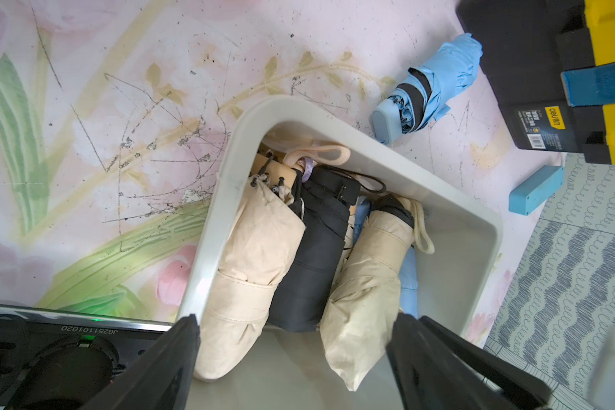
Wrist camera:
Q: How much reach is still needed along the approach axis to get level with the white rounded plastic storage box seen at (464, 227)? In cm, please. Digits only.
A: 15.9
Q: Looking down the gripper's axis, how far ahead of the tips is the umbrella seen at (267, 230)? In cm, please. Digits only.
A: 6.8
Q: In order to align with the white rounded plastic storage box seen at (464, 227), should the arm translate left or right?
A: right
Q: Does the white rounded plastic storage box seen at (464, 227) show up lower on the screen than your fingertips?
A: no
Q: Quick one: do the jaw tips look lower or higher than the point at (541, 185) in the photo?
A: lower
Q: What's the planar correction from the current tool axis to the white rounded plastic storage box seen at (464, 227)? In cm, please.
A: 19.2 to the right, 5.8 down
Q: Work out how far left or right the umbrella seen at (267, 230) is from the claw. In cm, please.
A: 1.9 to the left
